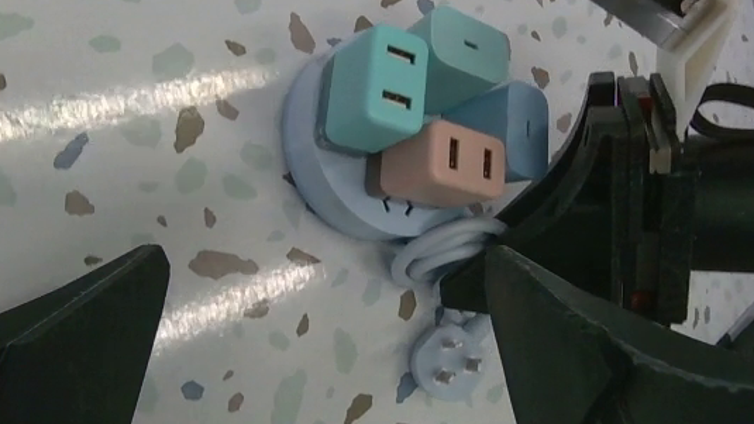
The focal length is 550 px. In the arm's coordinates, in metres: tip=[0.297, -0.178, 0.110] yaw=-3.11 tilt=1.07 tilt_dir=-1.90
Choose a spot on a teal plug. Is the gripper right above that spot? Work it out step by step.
Teal plug: pixel (468, 52)
Spot straight below the gripper: (201, 248)
Offset right in the image: about 0.084 m
Offset up in the image: about 0.080 m
Image right, in the arm's axes = (cos(yaw), sin(yaw)) = (cos(-3.11), sin(-3.11)) = (-1.000, -0.032)
Image up, in the arm's axes = (-sin(yaw), cos(yaw)) = (0.032, -1.000)
Move = offset right * image right + offset up * image up = 0.084 * (-1.000, -0.032) + 0.080 * (0.032, -1.000) = (-0.081, -0.083) m
New position = tip + move = (0.297, -0.178) + (-0.081, -0.083) = (0.216, -0.261) m
Length of the move = sqrt((-0.081)^2 + (-0.083)^2) = 0.116 m
Lined up (within 0.02 m)? 0.116 >= 0.02, so no
